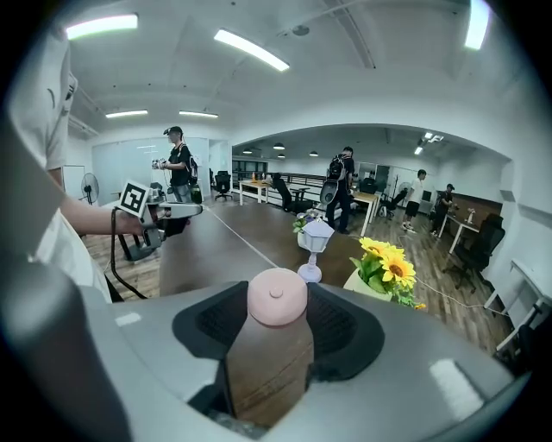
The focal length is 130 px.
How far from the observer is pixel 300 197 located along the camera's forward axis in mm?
2740

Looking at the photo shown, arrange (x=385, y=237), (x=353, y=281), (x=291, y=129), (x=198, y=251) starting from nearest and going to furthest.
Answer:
(x=353, y=281)
(x=198, y=251)
(x=385, y=237)
(x=291, y=129)

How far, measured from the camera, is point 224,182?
4120 mm

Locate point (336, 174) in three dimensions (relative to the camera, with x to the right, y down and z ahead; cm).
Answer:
(94.3, -72.4, 194.5)

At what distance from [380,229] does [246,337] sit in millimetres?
3539

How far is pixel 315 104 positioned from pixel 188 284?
365.5 cm

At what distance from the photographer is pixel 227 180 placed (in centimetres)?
413.0

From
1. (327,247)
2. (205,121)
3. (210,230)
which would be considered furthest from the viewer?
(205,121)

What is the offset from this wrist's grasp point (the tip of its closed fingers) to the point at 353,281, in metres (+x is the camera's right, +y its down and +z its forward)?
(0.202, 0.111, 0.188)

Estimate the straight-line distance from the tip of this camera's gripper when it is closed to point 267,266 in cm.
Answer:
34.3

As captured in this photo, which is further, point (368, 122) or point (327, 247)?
point (368, 122)

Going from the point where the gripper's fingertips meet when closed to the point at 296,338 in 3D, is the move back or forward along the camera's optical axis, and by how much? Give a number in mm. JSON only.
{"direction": "forward", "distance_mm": 105}

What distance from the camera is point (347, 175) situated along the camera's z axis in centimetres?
197.8

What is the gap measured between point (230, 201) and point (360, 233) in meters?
3.785

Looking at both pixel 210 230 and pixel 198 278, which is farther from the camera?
pixel 210 230

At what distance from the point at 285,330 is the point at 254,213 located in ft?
2.599

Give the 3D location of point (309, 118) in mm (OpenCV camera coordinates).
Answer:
(726, -2400, 2597)

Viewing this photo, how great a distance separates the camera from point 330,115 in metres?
2.238

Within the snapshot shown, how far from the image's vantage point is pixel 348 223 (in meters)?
2.915

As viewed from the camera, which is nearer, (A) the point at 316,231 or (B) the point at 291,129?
(A) the point at 316,231

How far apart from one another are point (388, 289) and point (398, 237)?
3206 millimetres

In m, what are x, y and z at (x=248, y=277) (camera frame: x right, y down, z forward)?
(-0.092, 0.179, 0.374)

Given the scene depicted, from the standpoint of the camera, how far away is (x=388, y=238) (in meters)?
2.244

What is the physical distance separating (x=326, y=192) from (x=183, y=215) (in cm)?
209.3

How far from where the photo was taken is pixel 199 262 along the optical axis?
40.6cm

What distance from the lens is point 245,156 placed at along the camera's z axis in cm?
519.8

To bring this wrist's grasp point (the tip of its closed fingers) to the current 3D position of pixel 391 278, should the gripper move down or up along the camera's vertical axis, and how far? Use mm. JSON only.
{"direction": "down", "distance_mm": 59}
